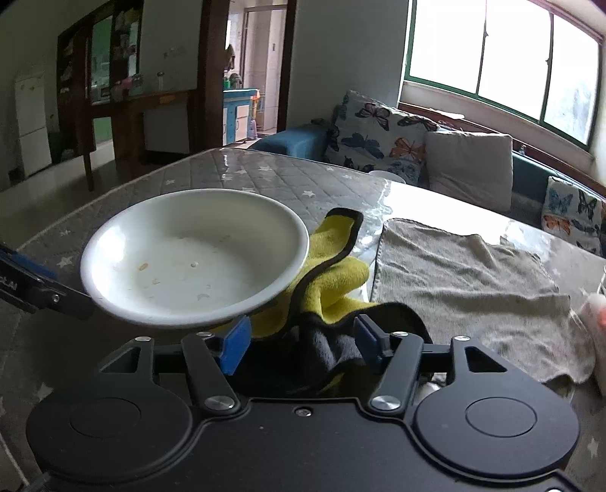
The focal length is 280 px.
Is it the case that the point at (340, 303) is closer to the camera than the point at (336, 223)?
A) No
B) Yes

B)

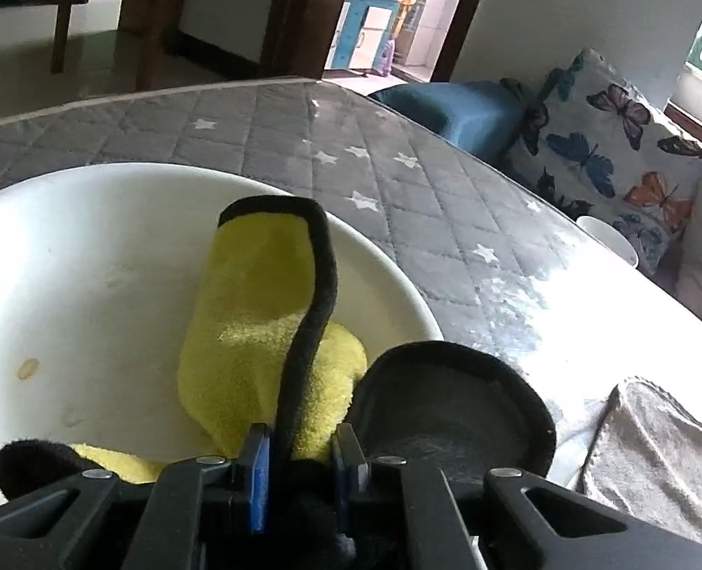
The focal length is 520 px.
Is it the case that the point at (650, 182) is closer to the camera than the point at (414, 519)?
A) Yes
B) No

B)

